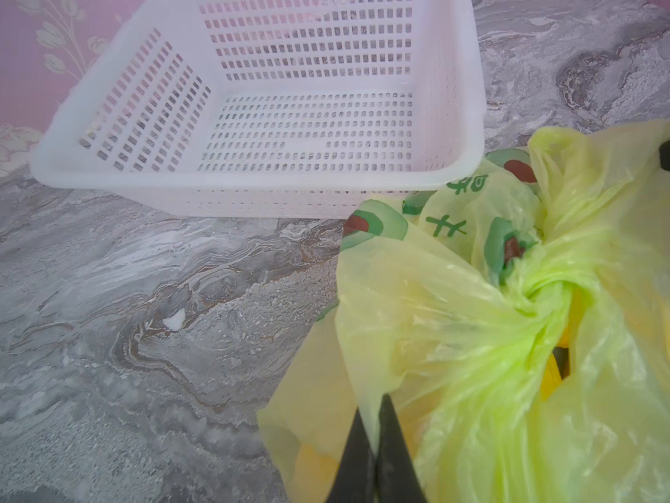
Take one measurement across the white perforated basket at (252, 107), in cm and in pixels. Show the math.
Physical size ≈ 35.4 cm
Edge pixels: (60, 108), (484, 108)
Size in the image = 484 − 60 = 424 px
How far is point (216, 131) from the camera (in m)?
0.361
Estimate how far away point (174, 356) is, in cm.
25.4
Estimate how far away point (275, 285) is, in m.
0.275
